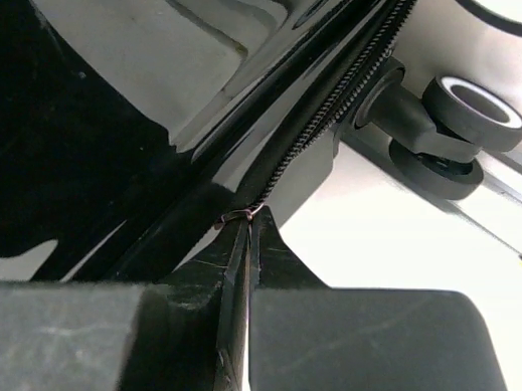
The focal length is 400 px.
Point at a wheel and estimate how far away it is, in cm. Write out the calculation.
Pixel: (477, 116)
Edge pixels: (428, 85), (519, 142)
Apparent span = sqrt((519 - 428)^2 + (142 - 85)^2) = 107 px
Actual span: about 5.0 cm
Distance from the camera = focal length * actual span / apparent span = 400 * 5.0 / 107 = 18.7 cm
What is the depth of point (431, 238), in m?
0.225
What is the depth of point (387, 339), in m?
0.032
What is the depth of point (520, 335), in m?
0.202
